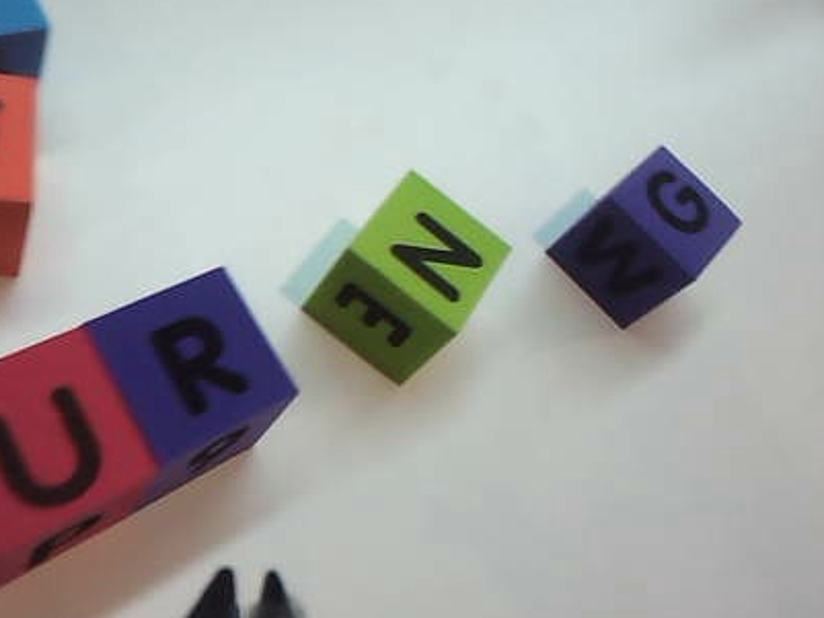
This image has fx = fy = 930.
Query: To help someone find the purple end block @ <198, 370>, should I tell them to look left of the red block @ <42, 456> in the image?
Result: no
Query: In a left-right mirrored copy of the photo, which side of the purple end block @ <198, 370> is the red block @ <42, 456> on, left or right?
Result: right
